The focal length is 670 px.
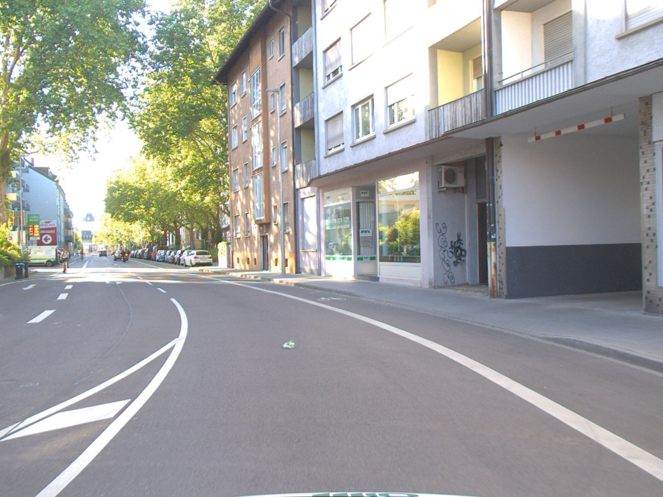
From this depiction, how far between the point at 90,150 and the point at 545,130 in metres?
52.1

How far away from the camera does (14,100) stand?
4482 centimetres

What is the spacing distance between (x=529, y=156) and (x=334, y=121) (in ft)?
40.9

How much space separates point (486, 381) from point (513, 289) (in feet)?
31.1

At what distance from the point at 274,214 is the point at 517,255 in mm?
21418

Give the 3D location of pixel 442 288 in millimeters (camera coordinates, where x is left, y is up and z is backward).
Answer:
(-3003, -1040, -18051)

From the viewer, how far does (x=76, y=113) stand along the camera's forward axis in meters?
52.4

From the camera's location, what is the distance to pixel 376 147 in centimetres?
2341

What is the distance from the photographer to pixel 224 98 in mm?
56306

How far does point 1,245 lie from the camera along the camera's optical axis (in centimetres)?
4218

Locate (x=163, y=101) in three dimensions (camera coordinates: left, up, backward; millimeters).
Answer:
(13504, 11229, -53557)

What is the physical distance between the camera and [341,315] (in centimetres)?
1347

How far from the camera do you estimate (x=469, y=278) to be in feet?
65.1

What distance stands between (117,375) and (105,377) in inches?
7.9

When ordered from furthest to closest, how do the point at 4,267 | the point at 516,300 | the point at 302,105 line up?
the point at 4,267, the point at 302,105, the point at 516,300

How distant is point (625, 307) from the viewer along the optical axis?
40.7 feet

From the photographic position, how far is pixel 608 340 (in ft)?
30.7

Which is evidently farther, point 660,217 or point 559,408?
point 660,217

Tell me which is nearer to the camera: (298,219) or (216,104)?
(298,219)

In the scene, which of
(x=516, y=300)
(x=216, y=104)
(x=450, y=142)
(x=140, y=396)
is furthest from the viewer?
(x=216, y=104)

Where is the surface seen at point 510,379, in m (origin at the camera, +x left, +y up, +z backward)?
(-1.96, -1.37, -7.33)

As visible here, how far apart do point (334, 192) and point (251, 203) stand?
14507mm

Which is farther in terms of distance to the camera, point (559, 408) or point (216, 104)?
point (216, 104)
